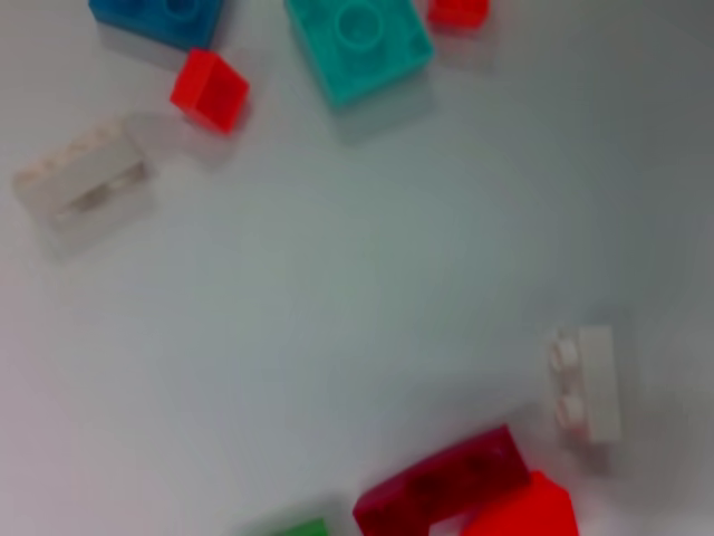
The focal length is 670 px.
Seen from the camera, the point at <481, 251> lies at a depth of 199 mm.
The point at <599, 178> and the point at <166, 386> are 140 mm apart.
The camera sees the point at <295, 488> at a depth of 190 mm.
The distance from the point at <311, 188> to the point at <295, 488> is 85 mm.
The segment joining the point at <481, 251> and the point at <283, 345> has a length of 64 mm.
